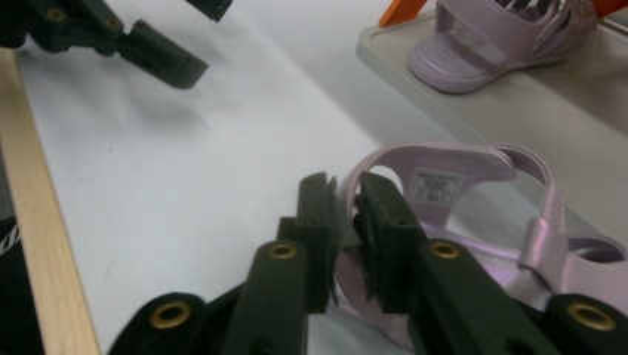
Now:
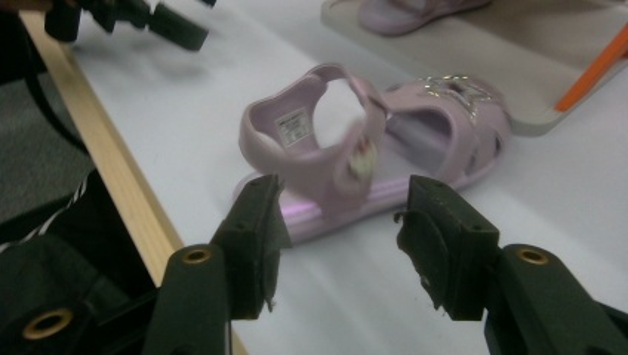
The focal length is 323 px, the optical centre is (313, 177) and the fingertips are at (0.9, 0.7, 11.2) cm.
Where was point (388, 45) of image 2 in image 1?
[446, 106]
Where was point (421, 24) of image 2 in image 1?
[488, 81]
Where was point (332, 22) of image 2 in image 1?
[374, 62]
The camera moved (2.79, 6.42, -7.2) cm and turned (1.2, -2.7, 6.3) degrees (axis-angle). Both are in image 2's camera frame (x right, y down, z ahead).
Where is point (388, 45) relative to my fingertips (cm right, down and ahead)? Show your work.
Same point in image 1: (446, 106)
Lens distortion: small
Corrected for the turn = (446, 106) rotated by (-1.2, 2.7, -6.3) degrees = (455, 96)
Disparity in x = 455 - 388 = 67 px
Pixels from centre = 455 - 313 = 142 px
Depth = (focal length * move right - pixels from centre * move ahead) / disparity = (323 * 2.79 - 142 * (-7.2)) / 67 = (901.17 - (-1022.4)) / 67 = 1923.57 / 67 = 28.7 cm
Right of the camera = (x - centre x) * depth / focal length = (388 - 313) * 28.7 / 323 = 6.7 cm
Down from the camera = (y - centre y) * depth / focal length = (45 - 177) * 28.7 / 323 = -11.7 cm
From the fingertips = (right, down, depth) - fingertips = (6.7, -11.7, 28.7) - (0.9, 0.7, 11.2) = (5.8, -12.4, 17.5) cm
Would the fingertips close on that exact spot? no
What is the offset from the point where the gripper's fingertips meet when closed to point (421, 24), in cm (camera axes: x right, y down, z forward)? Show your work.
Same point in image 1: (488, 81)
Lens distortion: small
Corrected for the turn = (488, 81) rotated by (-1.2, 2.7, -6.3) degrees = (495, 66)
Disparity in x = 495 - 421 = 74 px
Pixels from centre = 495 - 313 = 182 px
Depth = (focal length * move right - pixels from centre * move ahead) / disparity = (323 * 2.79 - 182 * (-7.2)) / 74 = (901.17 - (-1310.4)) / 74 = 2211.57 / 74 = 29.9 cm
Right of the camera ≈ 10.1 cm
Down from the camera ≈ -14.3 cm
From the fingertips = (right, down, depth) - fingertips = (10.1, -14.3, 29.9) - (0.9, 0.7, 11.2) = (9.2, -15.0, 18.7) cm
Would the fingertips close on that exact spot? no
